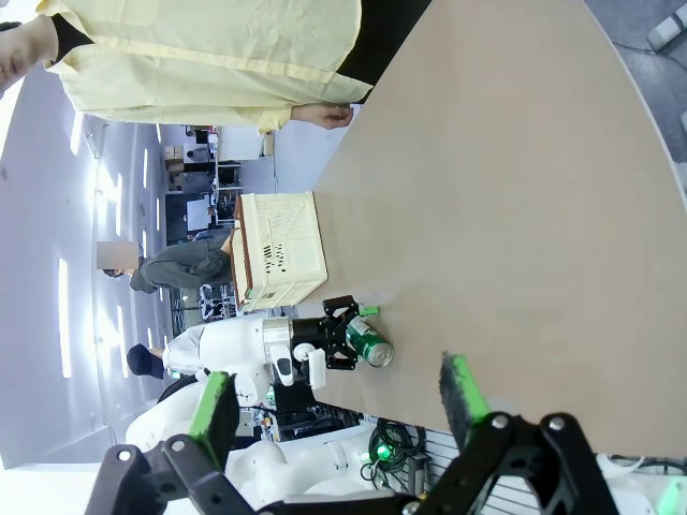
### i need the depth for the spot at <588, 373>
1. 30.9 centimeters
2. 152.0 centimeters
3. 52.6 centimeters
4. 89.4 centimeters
1.

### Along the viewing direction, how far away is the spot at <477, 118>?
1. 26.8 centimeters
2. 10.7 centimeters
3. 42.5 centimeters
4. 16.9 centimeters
3.

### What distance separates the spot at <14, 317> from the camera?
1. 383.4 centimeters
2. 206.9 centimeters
2.

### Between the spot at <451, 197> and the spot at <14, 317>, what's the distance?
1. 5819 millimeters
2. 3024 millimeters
2.

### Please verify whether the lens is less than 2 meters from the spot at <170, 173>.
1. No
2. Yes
1.

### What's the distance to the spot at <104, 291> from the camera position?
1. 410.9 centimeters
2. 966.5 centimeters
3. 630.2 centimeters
1.

